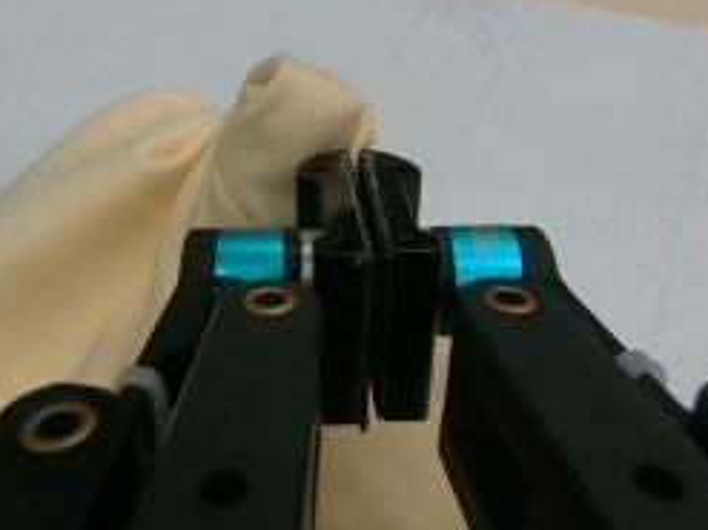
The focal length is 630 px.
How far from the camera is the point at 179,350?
7.9 cm

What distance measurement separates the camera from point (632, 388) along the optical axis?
2.58 inches

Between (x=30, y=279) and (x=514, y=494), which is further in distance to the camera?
(x=30, y=279)

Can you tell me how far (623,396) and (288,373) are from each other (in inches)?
1.32

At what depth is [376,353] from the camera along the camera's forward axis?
0.312ft

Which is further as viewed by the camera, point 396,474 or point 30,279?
point 30,279

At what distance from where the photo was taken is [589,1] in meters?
0.27

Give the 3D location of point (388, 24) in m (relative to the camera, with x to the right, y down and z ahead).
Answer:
(0.014, -0.103, 0.264)

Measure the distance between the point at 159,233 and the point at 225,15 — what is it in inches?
5.36

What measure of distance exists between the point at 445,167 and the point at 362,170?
0.10 meters

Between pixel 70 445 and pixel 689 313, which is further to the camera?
pixel 689 313

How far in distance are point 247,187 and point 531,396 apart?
4.38 inches

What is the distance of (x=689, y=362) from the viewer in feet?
0.56

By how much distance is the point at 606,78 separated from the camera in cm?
23.5

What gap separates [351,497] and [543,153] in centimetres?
13.0

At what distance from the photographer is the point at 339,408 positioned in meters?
0.10

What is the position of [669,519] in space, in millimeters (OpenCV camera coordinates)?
(24, 20, 51)

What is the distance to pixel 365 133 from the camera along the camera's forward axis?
0.16 metres

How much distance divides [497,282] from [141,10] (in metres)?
0.27

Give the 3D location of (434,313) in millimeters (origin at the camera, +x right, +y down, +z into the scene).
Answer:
(11, 7, 91)

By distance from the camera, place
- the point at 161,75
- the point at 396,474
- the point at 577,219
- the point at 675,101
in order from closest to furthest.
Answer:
the point at 396,474 < the point at 577,219 < the point at 675,101 < the point at 161,75

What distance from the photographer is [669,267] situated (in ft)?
0.61

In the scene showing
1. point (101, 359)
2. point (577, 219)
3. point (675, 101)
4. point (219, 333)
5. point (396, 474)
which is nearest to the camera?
point (219, 333)
